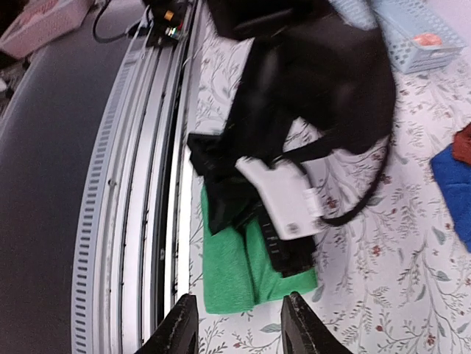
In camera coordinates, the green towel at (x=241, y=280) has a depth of 9.1 inches.
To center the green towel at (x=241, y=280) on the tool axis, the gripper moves 0.1 inches to the right and 4.1 inches down.
